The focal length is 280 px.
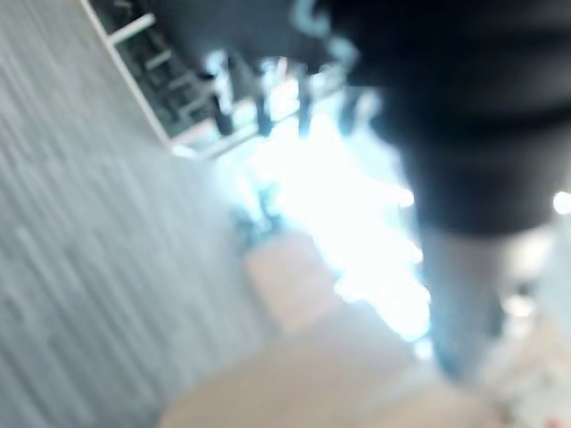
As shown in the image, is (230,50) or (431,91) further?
(230,50)

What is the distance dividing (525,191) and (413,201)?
0.078 ft

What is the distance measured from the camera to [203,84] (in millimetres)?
129

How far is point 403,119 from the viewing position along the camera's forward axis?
63 millimetres

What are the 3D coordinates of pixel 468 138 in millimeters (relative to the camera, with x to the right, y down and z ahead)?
(36, -19, 57)

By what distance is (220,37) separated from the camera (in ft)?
0.271

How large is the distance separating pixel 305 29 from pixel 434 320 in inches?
4.98

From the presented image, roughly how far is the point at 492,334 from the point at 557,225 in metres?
0.063

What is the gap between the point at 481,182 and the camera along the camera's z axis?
6.1cm

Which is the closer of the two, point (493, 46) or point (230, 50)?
point (493, 46)

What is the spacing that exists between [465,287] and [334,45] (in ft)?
0.297

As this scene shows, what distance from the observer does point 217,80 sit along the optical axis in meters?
0.132

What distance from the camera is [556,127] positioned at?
5.1cm

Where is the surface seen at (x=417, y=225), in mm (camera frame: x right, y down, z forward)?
(37, -1, 83)

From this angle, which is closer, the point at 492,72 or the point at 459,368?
the point at 492,72

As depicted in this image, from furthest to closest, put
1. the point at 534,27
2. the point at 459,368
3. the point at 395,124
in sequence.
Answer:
the point at 459,368 → the point at 395,124 → the point at 534,27

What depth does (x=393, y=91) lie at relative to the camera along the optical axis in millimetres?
60

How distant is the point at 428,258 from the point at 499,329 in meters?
0.055

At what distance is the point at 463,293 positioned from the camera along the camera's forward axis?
0.343ft

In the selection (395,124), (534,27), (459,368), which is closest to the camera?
(534,27)

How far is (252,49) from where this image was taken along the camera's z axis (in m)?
0.084

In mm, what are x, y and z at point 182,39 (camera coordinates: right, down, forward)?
(-33, -57, 84)

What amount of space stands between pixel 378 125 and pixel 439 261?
0.055m
